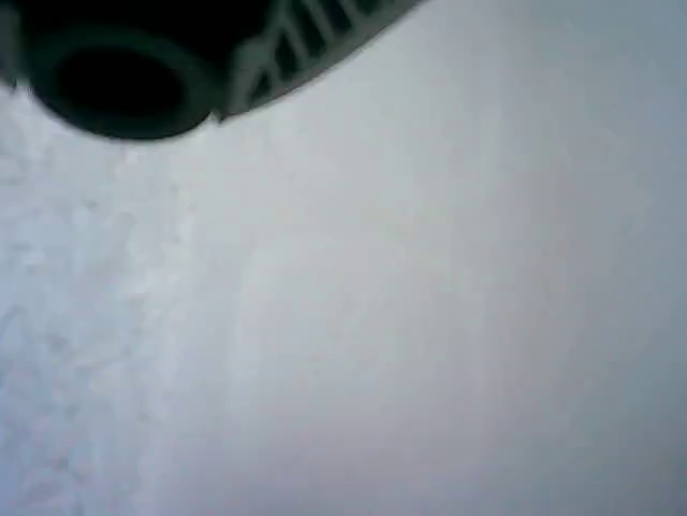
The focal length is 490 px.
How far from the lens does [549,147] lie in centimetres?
22.6

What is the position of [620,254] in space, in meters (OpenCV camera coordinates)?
(0.138, 0.002, 0.238)

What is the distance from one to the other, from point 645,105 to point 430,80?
3.83 inches

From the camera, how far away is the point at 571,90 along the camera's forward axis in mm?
220

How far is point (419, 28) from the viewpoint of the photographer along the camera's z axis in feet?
0.709

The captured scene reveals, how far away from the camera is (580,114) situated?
222 millimetres

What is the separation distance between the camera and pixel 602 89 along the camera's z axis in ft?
0.719

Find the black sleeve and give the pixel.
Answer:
(118, 90)

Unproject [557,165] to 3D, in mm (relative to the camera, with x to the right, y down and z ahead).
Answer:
(103, -40, 228)

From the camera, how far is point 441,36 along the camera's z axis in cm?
21.6

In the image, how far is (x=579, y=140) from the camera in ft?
0.738

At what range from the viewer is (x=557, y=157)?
0.227 metres
